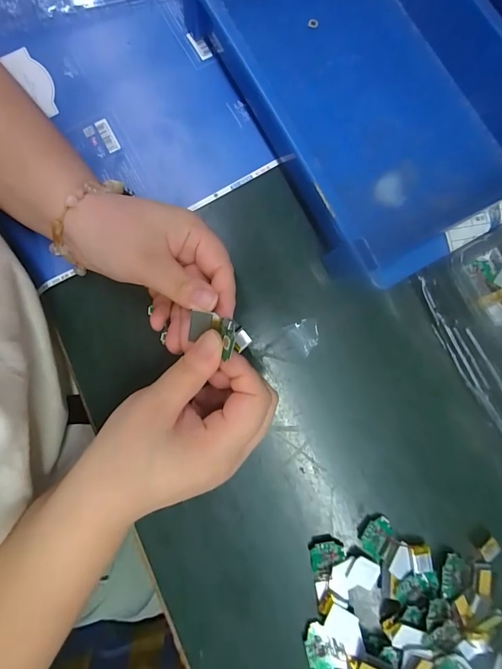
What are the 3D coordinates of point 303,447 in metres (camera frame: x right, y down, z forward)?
(0.039, 0.074, 0.309)

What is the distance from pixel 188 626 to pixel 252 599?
0.160ft

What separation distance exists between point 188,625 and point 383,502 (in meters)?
0.164

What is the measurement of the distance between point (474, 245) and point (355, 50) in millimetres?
208

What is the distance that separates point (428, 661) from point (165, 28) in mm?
531

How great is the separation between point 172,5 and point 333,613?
0.513 metres

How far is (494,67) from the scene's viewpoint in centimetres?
25.3

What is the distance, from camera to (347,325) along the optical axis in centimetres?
30.1

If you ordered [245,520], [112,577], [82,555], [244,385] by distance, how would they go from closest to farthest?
[244,385] → [82,555] → [245,520] → [112,577]

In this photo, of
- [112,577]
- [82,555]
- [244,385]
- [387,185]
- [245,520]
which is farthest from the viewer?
[112,577]

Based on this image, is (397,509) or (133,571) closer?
(397,509)

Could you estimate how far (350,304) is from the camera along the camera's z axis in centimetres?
29.8

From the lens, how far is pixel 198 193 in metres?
0.284

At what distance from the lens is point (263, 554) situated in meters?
0.313

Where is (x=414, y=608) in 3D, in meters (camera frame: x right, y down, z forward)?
(0.110, 0.172, 0.311)

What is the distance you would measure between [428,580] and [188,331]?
24.6 centimetres

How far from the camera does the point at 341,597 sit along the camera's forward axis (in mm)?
316

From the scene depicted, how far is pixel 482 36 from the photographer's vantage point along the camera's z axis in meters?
0.243

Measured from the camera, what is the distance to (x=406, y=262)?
9.12 inches

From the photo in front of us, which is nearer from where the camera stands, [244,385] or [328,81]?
[244,385]

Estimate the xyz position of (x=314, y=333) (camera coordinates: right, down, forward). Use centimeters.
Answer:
(5.1, -1.0, 30.1)

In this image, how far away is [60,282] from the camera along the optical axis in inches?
11.29
